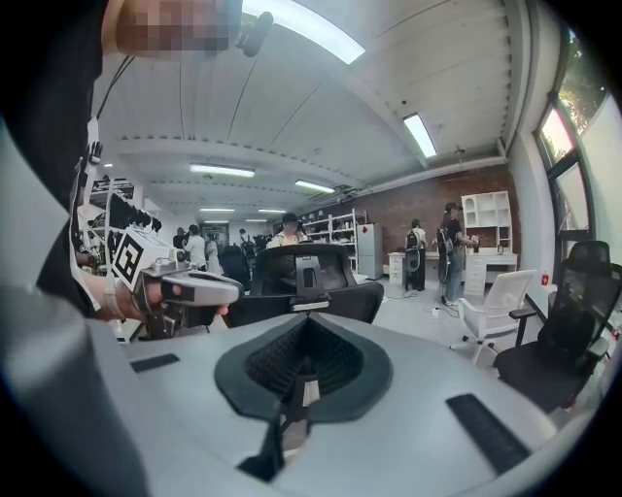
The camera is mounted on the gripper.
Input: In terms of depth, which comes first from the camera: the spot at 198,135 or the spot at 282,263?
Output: The spot at 282,263
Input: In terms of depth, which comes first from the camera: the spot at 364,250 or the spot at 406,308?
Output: The spot at 406,308
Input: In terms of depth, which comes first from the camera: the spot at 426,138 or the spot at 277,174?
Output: The spot at 426,138
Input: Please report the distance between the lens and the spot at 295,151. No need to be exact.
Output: 9 feet
